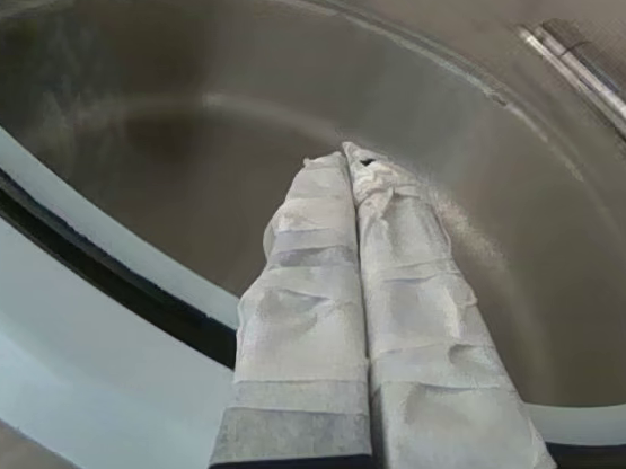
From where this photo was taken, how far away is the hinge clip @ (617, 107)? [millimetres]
356mm.

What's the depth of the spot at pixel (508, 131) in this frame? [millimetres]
366mm.

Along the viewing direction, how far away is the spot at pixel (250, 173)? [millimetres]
381mm.

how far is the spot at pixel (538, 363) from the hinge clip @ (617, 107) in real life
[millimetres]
131mm.

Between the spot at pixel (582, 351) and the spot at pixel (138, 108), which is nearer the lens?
The spot at pixel (582, 351).

